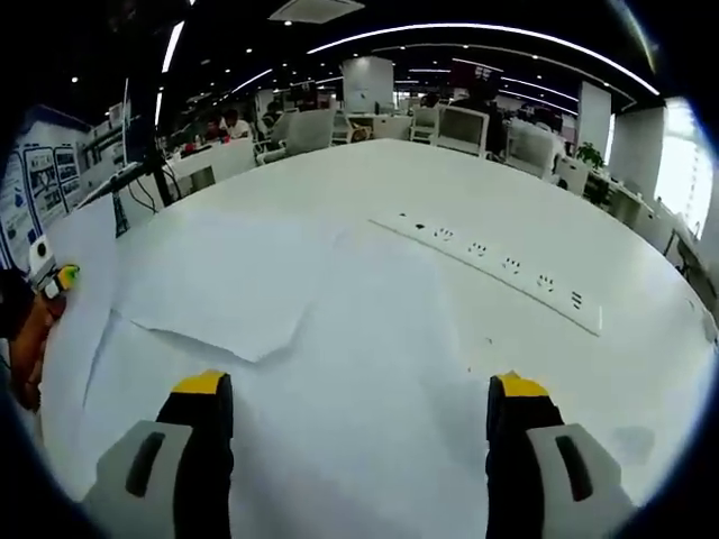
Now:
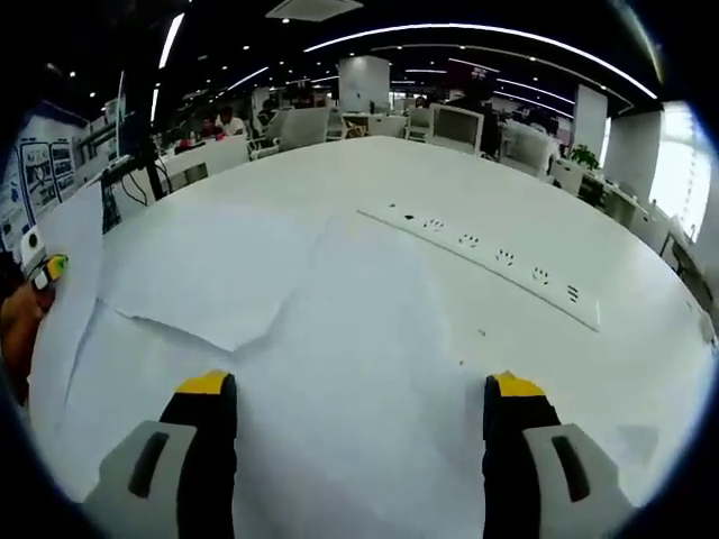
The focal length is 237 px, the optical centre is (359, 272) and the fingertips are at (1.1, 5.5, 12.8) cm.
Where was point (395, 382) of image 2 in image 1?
[407, 389]
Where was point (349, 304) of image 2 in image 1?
[363, 315]
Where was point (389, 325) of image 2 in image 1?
[401, 334]
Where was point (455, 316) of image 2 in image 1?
[463, 324]
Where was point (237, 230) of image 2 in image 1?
[250, 241]
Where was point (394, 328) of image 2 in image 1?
[406, 338]
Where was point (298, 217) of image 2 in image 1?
[310, 227]
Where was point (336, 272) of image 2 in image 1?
[350, 283]
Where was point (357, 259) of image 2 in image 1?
[370, 270]
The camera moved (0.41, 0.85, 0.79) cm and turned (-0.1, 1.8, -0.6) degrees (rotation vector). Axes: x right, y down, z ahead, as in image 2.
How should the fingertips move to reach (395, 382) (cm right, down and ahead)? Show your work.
In image 1: (407, 389)
Lens distortion: small
Without the rotation = (407, 389) rotated by (0.1, -1.8, 0.6) degrees = (398, 388)
Disparity in y = 388 − 382 = 6 px, too small to triangulate
Depth by eye ≈ 11.5 cm
Right of the camera ≈ 1.9 cm
Down from the camera ≈ 5.8 cm
Offset = (right, down, depth) − fingertips = (1.9, 5.8, 11.5) − (1.1, 5.5, 12.8) = (0.8, 0.3, -1.3) cm
Between the fingers? yes
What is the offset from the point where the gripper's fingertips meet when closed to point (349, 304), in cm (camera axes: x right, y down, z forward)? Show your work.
In image 1: (363, 315)
Lens distortion: small
Without the rotation = (363, 315) rotated by (0.1, -1.8, 0.6) degrees = (355, 315)
Disparity in y = 315 − 304 = 11 px
Pixels from centre = 315 − 272 = 43 px
Depth = (focal length × move down − pixels from centre × move ahead) ÷ disparity = (237 × 0.85 − 43 × 0.79) ÷ 11 = (201.45 − 33.97) ÷ 11 = 167.48 ÷ 11 = 15.2 cm
Right of the camera = (x − centre x) × depth ÷ focal length = (349 − 359) × 15.2 ÷ 237 = -0.6 cm
Down from the camera = (y − centre y) × depth ÷ focal length = (304 − 272) × 15.2 ÷ 237 = 2.1 cm
Offset = (right, down, depth) − fingertips = (-0.6, 2.1, 15.2) − (1.1, 5.5, 12.8) = (-1.7, -3.4, 2.4) cm
Between the fingers? no
